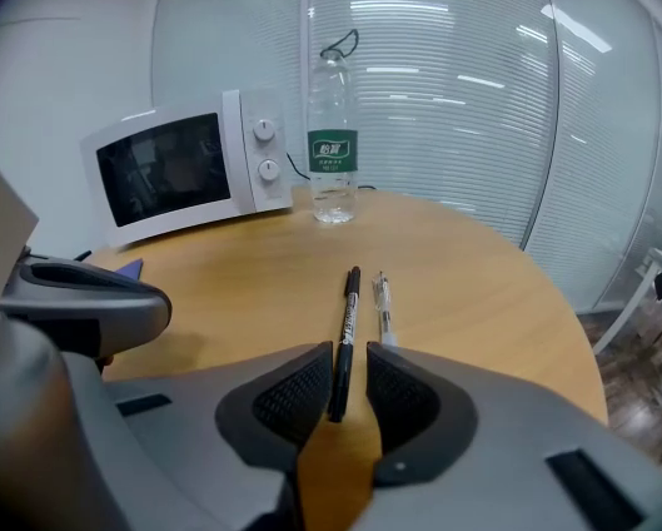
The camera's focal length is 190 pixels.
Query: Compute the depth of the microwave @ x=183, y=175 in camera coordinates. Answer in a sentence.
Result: It's roughly 28.6 centimeters from the lens.
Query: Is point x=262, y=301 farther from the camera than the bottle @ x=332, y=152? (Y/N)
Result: N
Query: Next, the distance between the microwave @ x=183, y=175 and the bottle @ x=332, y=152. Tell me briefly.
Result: About 28.0 centimeters.
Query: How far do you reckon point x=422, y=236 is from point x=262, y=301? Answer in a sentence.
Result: The distance is about 24.8 centimeters.
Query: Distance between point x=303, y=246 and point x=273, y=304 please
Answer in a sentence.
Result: It comes to 11.7 centimeters.
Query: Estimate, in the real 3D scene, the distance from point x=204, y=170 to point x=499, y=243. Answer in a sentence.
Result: The distance is about 53.7 centimeters.
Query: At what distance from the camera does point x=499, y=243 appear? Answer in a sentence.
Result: It's roughly 24.0 centimeters from the lens.
